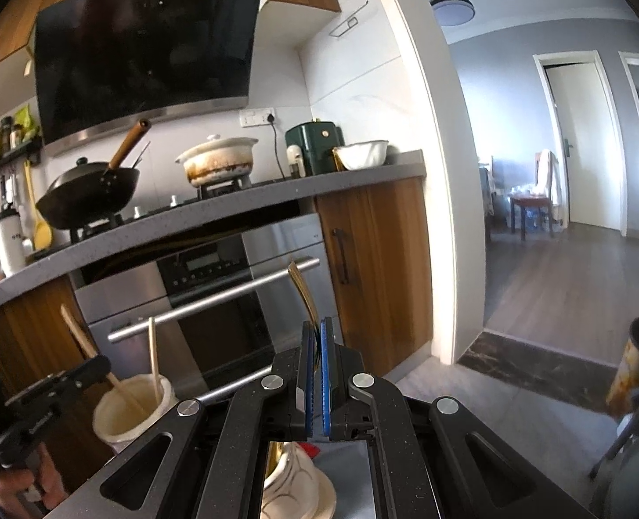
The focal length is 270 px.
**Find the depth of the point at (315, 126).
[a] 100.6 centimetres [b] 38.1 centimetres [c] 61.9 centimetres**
[a] 100.6 centimetres

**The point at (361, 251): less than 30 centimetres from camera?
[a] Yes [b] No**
[b] No

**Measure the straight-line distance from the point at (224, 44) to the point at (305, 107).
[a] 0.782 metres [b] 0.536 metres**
[b] 0.536 metres

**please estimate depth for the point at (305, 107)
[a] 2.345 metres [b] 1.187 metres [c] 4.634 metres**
[b] 1.187 metres

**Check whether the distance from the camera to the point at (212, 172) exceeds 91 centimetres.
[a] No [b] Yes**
[a] No

